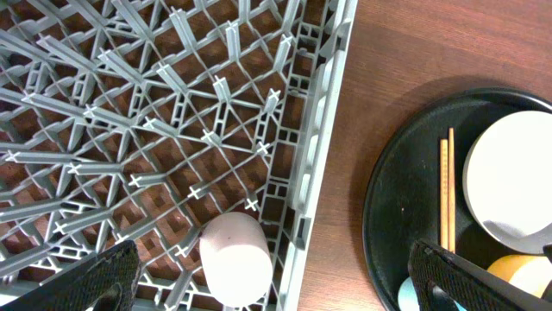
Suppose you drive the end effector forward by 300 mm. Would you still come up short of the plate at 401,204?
no
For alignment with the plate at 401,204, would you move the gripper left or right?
right
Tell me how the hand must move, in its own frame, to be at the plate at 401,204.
right by 164 mm, down by 146 mm and forward by 232 mm
